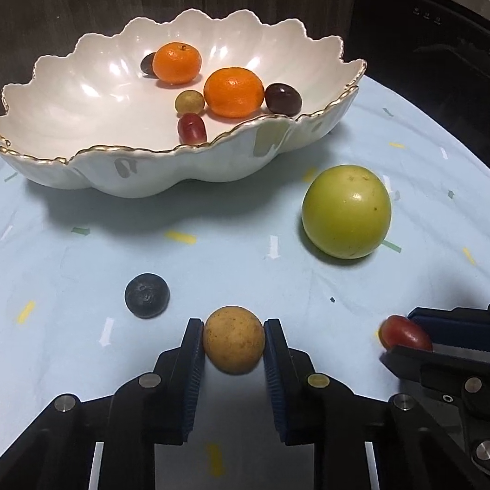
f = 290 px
If the image were rotated 180 degrees, which side of the blueberry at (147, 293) would the mandarin at (232, 92) be on, right or left? -> left
After mirroring the image top-to-bottom, which would appear higher, the blueberry or the mandarin at (232, 92)? -> the blueberry
Which direction, left or right, should a viewer glance to move from the blueberry over to the mandarin at (232, 92) in this picture? -> right
